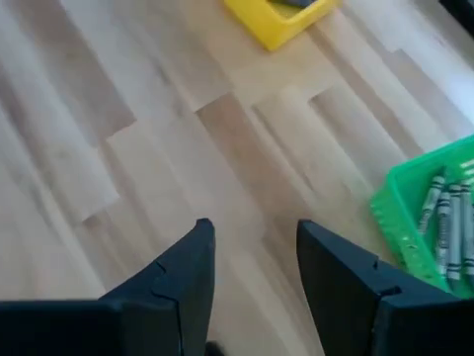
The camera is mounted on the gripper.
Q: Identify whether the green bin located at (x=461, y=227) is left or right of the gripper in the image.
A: right
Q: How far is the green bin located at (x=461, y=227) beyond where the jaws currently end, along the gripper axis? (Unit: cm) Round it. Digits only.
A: 13
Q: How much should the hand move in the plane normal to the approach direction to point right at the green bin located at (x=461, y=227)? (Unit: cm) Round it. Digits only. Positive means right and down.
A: [18, 7]
